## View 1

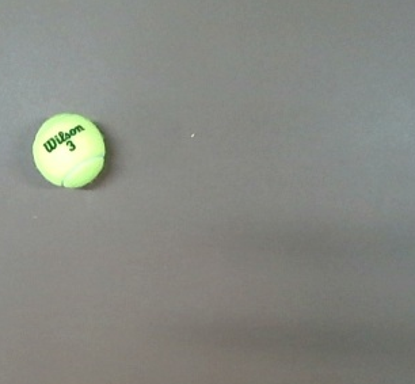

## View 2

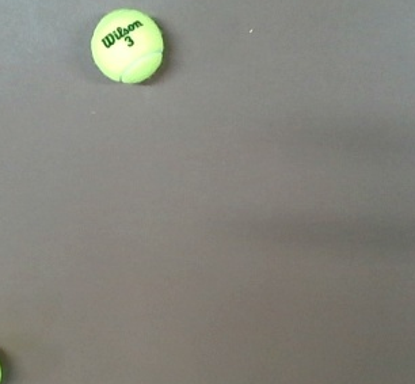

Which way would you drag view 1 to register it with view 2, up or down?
Up.
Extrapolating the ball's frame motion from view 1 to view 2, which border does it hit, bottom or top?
Top.
